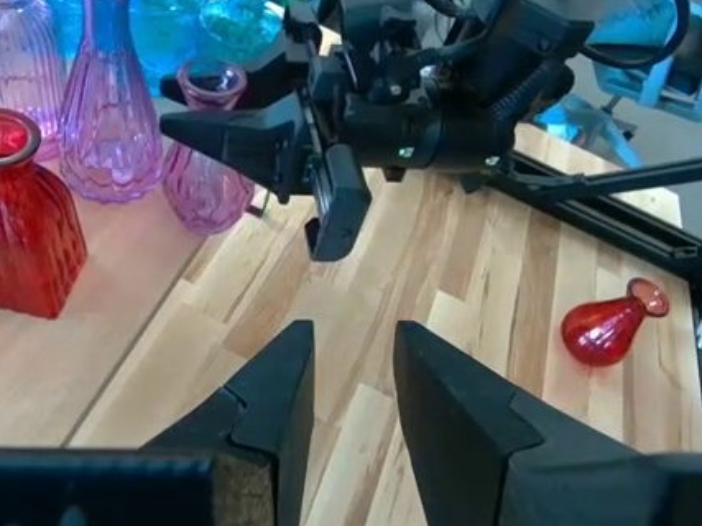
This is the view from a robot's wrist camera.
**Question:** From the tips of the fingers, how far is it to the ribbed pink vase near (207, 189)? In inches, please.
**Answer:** 9.7in.

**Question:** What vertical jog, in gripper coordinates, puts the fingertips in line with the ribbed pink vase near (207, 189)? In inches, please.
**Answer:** Down by 0.9in.

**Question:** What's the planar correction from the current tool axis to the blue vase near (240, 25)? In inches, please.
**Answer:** Left by 2.4in, up by 3.1in.

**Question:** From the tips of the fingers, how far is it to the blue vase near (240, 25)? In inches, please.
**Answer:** 12.5in.

